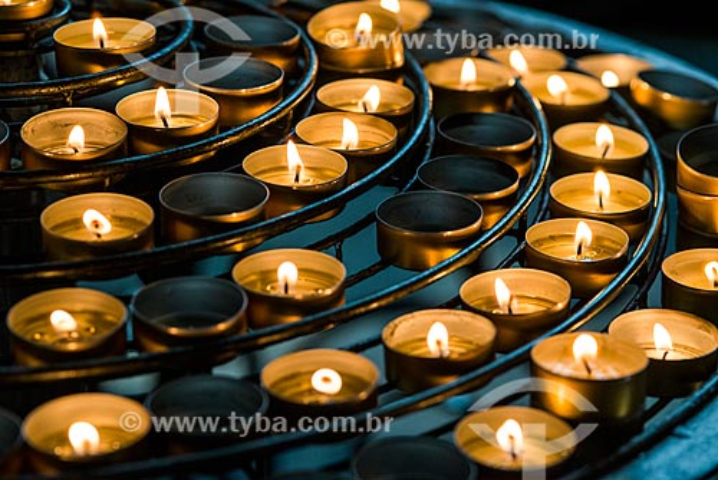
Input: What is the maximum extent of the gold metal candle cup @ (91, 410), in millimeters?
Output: 39 mm
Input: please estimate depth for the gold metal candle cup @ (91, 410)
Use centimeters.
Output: 61.0 cm
